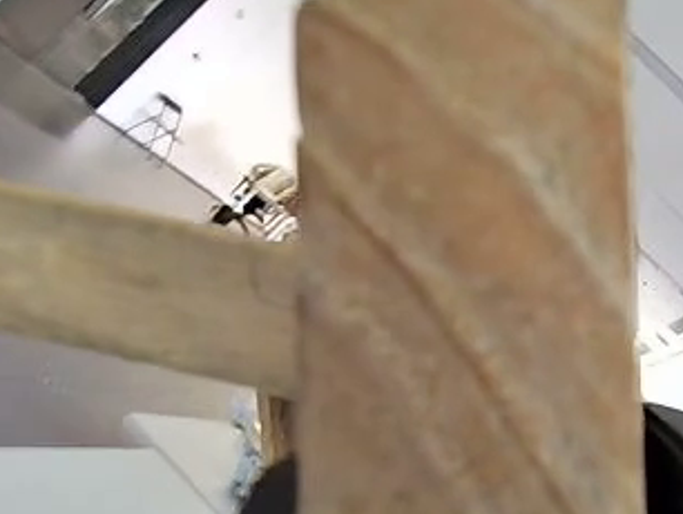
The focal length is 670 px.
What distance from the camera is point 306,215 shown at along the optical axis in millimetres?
74

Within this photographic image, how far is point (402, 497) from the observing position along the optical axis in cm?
6.0

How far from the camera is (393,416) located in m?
0.063

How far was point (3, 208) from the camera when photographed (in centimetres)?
10.7

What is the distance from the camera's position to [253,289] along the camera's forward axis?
0.093 meters

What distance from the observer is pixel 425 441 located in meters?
0.062

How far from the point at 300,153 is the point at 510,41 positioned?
0.079ft

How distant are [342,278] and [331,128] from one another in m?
0.016

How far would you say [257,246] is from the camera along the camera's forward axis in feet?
0.307

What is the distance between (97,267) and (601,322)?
0.070 metres

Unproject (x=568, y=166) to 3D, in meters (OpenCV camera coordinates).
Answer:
(0.022, -0.009, 0.067)

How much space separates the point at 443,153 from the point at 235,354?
40 mm

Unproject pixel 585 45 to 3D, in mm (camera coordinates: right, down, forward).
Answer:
(25, -21, 70)

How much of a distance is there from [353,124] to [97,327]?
1.95 inches

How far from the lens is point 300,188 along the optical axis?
75mm

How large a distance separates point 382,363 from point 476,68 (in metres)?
0.031

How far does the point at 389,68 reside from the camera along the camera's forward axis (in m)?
0.075

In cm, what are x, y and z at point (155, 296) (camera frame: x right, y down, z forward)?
(-2.5, 0.6, 9.9)
